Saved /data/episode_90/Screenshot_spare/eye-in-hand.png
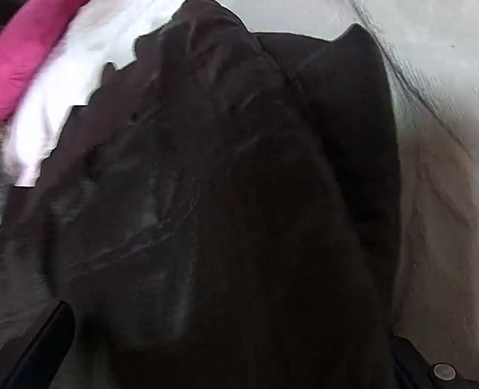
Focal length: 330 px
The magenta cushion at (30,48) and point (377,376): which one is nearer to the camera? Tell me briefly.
The closer one is point (377,376).
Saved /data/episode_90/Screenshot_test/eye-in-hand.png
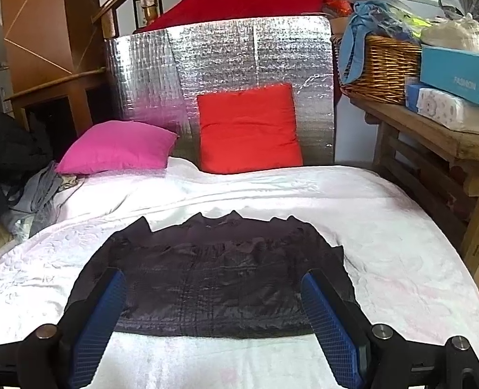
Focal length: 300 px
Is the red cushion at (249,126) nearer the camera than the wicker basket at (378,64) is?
No.
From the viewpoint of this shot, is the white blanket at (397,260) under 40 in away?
Yes.
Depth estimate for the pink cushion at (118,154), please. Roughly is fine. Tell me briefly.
Close to 35 in.
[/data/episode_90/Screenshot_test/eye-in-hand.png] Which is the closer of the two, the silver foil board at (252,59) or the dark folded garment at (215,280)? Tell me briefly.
The dark folded garment is closer.
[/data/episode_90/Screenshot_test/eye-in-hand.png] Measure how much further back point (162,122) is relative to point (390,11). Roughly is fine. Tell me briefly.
25 in behind.
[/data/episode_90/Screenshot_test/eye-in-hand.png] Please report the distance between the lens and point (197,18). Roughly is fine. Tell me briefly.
That's 43 in.
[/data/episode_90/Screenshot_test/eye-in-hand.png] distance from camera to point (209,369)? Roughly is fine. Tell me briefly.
15 in, roughly.
